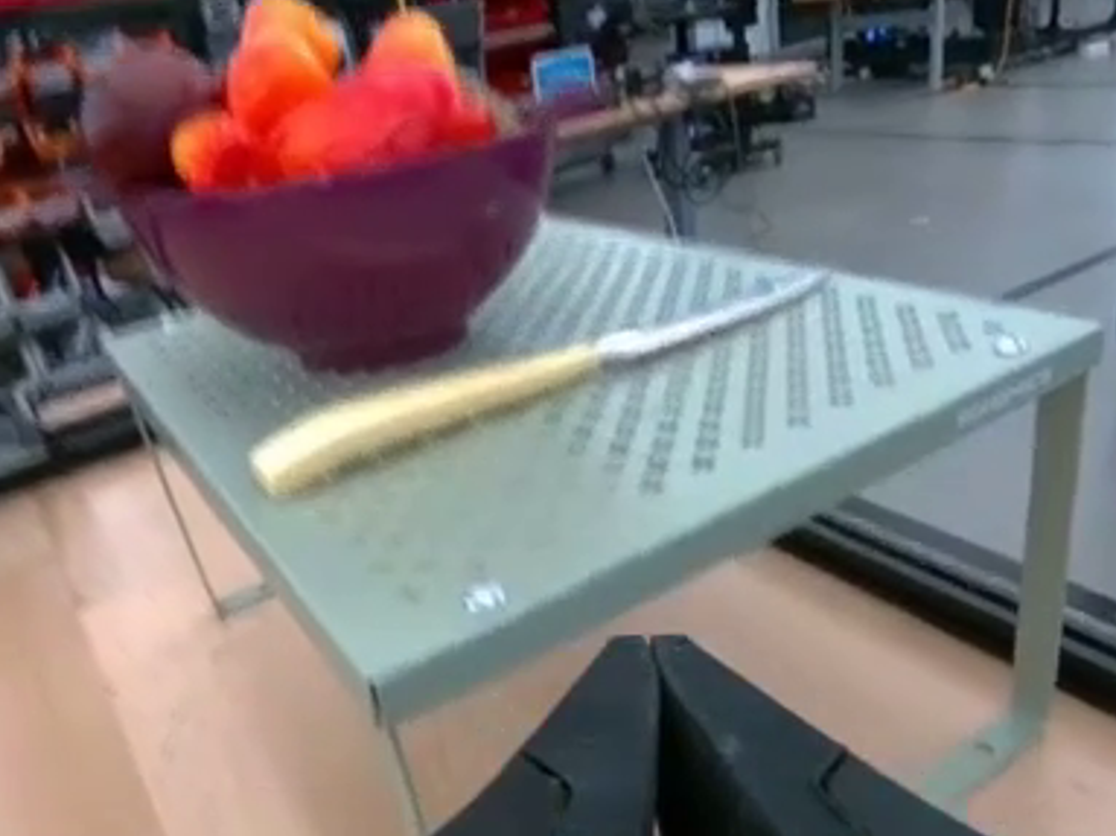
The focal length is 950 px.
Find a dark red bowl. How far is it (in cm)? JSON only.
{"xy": [351, 263], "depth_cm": 27.5}
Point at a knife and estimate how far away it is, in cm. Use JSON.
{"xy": [351, 432], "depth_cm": 25.3}
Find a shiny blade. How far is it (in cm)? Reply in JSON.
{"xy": [627, 345], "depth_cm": 30.1}
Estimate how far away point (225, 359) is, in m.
0.368
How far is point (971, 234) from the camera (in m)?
3.610
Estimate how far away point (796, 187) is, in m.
4.703
